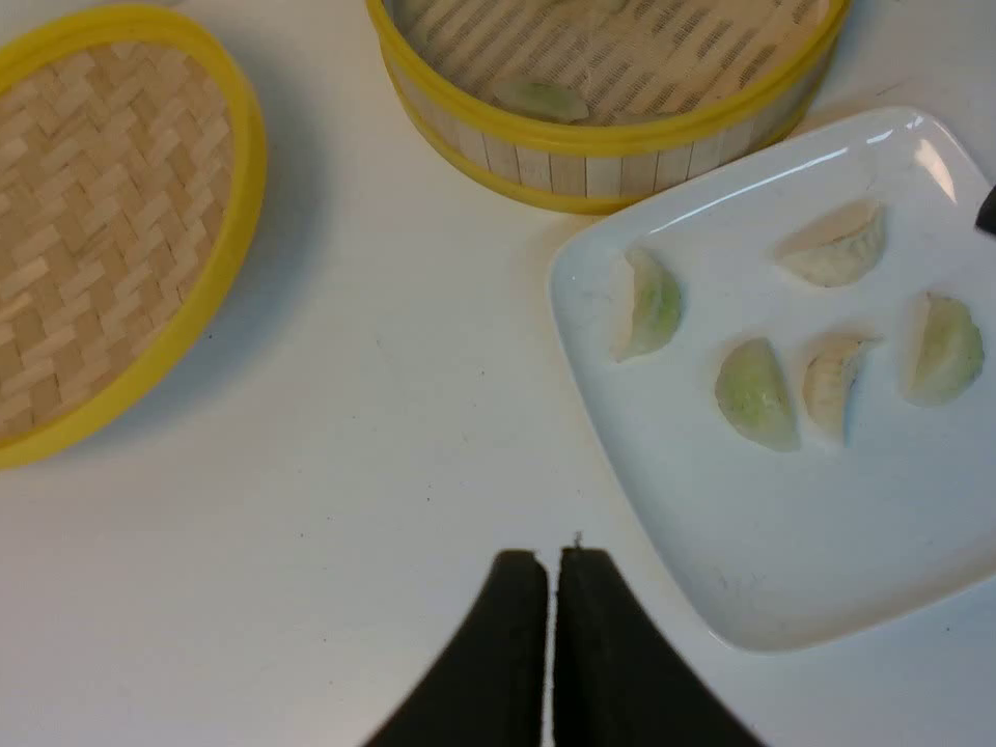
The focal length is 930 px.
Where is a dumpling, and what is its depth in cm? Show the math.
Pixel: (761, 393)
Edge pixels: (736, 347), (770, 448)
Apparent size = sqrt((770 - 736)^2 + (448 - 347)^2) = 107 px
True size: about 5.2 cm
Distance = focal length * true size / apparent size = 930 * 5.2 / 107 = 45.2 cm
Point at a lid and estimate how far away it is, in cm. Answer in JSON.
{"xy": [58, 240], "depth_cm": 50.5}
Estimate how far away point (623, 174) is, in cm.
47.3
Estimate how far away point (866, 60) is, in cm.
52.7
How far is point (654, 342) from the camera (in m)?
0.47
